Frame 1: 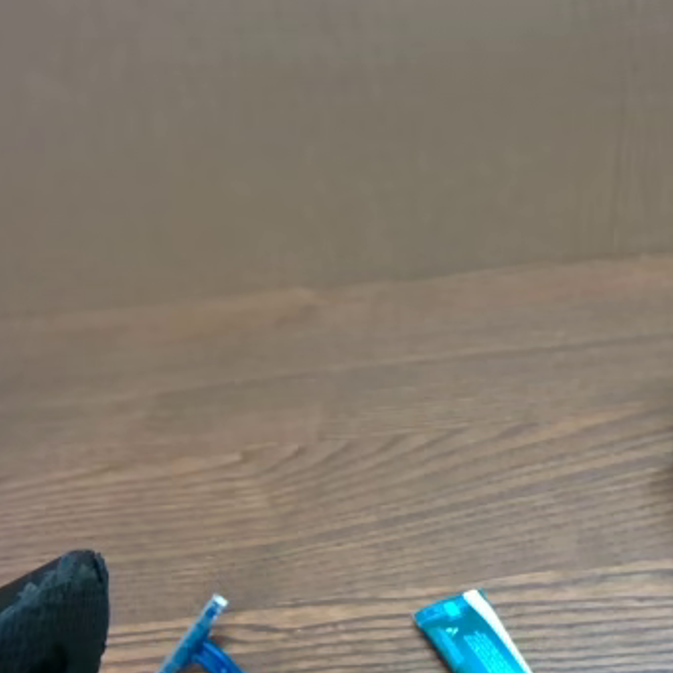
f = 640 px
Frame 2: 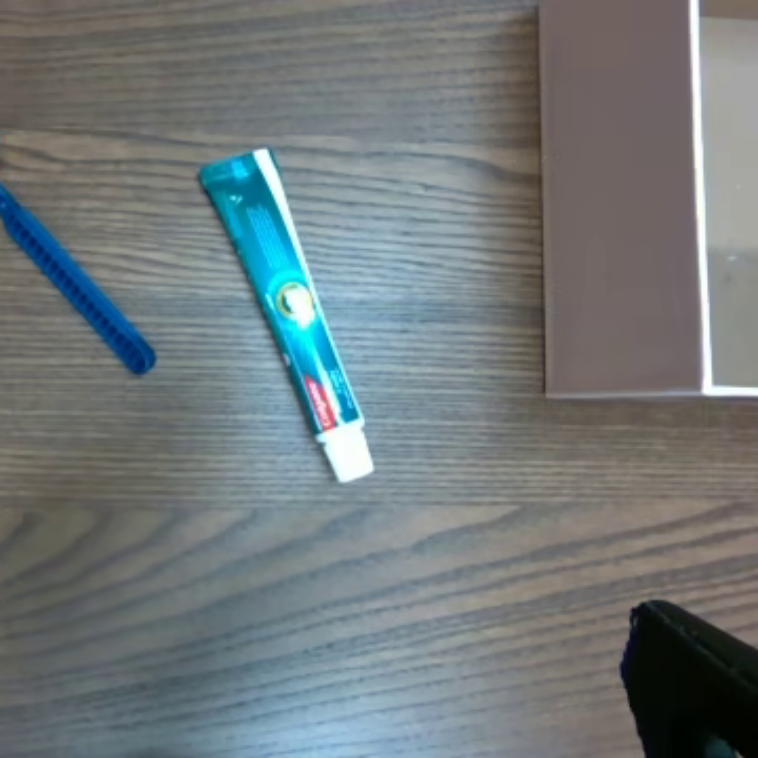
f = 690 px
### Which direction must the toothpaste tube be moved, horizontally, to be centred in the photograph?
right

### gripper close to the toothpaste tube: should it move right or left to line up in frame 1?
right

